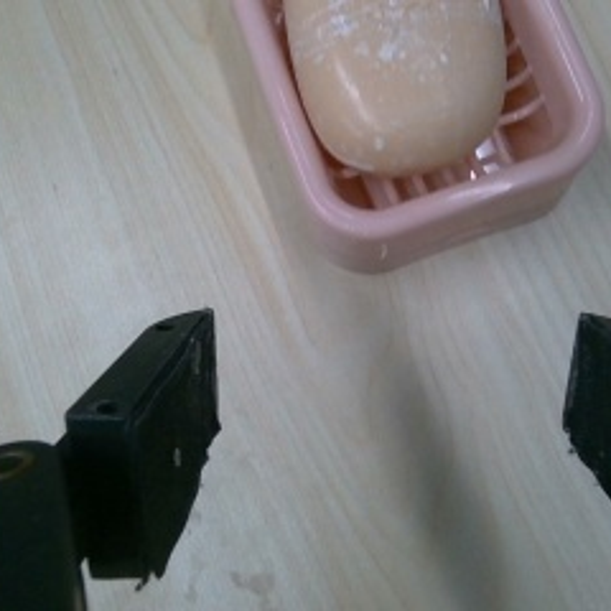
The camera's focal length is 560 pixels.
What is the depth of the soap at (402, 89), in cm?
15.1
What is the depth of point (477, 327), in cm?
17.2
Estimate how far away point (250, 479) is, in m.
0.168
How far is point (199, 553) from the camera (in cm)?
16.5
